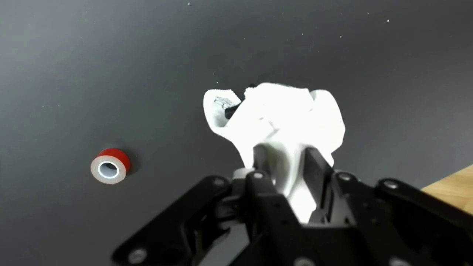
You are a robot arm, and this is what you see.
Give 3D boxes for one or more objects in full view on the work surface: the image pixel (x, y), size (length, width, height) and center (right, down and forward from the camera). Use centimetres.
- red tape roll: [112, 166]; [5.5, 4.9, 2.5]; [-19.6, 5.0, 43.0] cm

